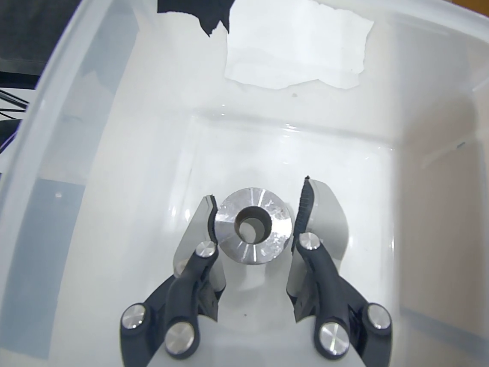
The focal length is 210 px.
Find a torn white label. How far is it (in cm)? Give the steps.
Location: (295, 43)
Opposite edges: (229, 33), (364, 51)
Size in the image = √((364 − 229)² + (51 − 33)²) = 136 px
Physical size ≈ 6.9 cm
Depth = focal length × physical size / size in the image = 210 × 6.9 / 136 = 10.7 cm
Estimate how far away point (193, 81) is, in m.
0.136
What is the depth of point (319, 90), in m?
0.129
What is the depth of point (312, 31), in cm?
9.4
